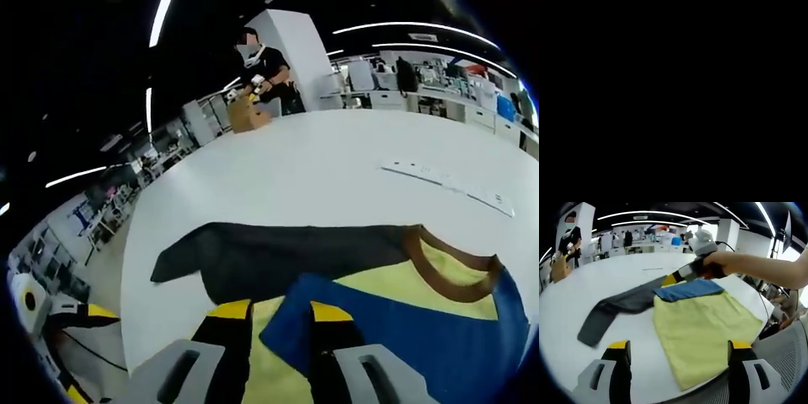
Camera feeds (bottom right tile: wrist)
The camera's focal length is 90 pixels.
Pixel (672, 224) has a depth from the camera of 4464 millimeters.
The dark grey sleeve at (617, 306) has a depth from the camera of 236 millimeters.
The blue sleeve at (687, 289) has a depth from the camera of 358 millimeters.
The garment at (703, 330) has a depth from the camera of 224 millimeters.
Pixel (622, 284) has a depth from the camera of 366 millimeters.
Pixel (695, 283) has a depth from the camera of 412 millimeters.
